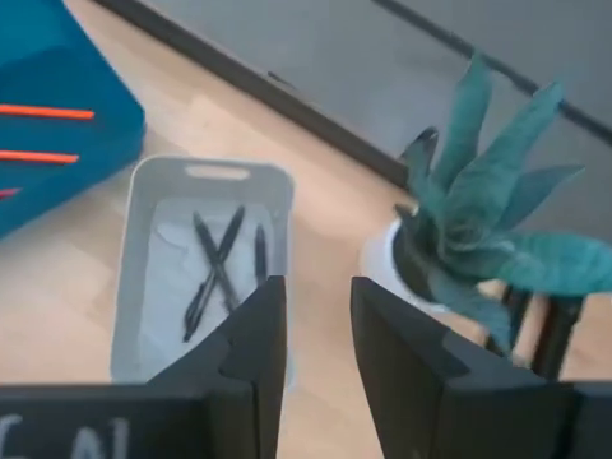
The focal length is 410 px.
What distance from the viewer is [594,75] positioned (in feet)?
6.42

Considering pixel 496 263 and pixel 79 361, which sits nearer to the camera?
pixel 496 263

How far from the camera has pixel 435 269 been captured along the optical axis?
0.32m

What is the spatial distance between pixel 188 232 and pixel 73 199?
117 mm

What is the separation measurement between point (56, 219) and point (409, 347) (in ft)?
1.35

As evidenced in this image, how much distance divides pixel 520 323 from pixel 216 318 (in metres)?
0.33

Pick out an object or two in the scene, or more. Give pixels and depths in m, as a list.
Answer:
- white bin [142, 242]: 0.391 m

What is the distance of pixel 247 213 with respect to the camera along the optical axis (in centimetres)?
43.6

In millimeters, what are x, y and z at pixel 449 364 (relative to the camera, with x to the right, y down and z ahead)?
(22, 21, 65)

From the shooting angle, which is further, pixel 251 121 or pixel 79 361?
pixel 251 121

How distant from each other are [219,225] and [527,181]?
28.1 centimetres

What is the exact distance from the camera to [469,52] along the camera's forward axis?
5.896 ft

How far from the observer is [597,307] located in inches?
19.53

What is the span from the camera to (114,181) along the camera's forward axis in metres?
0.41

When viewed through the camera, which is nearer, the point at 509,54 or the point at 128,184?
the point at 128,184

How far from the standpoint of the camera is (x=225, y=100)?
0.47 meters

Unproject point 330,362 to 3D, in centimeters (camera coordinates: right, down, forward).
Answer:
(2.4, 13.1, 41.0)

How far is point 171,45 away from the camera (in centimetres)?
47.9
